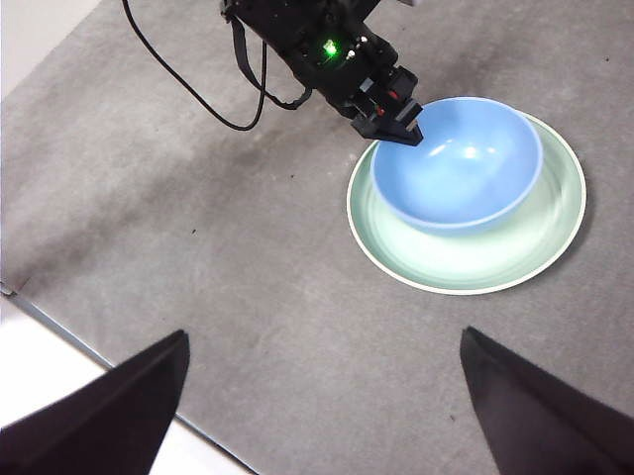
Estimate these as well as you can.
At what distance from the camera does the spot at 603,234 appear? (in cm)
36.7
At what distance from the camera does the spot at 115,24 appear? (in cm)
73.9
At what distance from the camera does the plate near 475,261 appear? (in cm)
38.0
